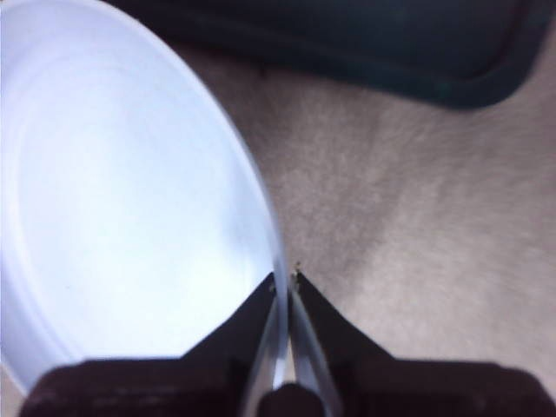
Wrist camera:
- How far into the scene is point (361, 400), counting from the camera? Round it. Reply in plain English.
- Close to 5 cm.
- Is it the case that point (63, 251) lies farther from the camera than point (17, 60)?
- yes
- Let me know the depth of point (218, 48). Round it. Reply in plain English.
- Roughly 18 cm from the viewpoint.
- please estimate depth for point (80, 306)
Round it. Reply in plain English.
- 19 cm or so.
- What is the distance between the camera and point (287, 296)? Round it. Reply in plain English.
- 11 cm, roughly.
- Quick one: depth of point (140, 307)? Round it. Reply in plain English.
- That's 18 cm.
